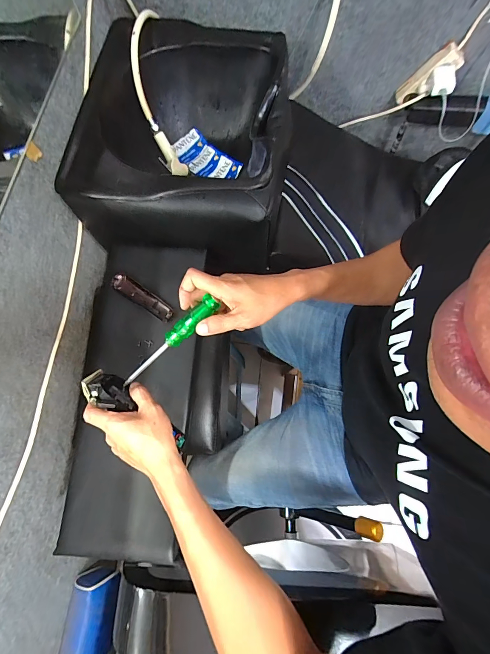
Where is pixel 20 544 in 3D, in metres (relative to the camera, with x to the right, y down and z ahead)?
(-0.419, 0.405, 0.587)

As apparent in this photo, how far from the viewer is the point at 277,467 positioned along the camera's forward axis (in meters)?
0.611

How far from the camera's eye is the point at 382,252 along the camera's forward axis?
1.599ft

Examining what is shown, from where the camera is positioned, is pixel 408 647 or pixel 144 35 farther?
pixel 144 35

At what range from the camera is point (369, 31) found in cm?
75.0

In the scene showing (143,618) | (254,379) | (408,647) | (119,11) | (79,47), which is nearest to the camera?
(408,647)

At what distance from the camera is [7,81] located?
783 millimetres

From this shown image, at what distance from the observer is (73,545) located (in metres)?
0.547

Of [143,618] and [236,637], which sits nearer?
[236,637]

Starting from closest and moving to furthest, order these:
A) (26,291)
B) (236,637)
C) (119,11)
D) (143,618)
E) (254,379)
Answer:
(236,637), (143,618), (26,291), (119,11), (254,379)

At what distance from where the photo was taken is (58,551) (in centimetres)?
54.6

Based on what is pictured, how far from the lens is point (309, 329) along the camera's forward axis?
2.286ft

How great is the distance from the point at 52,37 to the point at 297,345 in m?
0.926

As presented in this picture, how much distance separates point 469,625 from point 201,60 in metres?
0.985

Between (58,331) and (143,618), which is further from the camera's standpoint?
(58,331)

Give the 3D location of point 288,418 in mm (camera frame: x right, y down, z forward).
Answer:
(93, 195, 671)

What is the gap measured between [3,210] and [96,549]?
1.910 ft

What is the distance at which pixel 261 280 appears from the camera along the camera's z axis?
41.0cm

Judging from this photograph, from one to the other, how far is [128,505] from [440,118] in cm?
115.9

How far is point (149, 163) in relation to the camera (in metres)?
0.743

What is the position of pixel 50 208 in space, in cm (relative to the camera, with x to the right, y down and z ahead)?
(-36.6, -22.2, 59.2)

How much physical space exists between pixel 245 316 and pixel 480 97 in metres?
0.930

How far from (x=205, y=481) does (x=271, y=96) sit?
0.824 meters
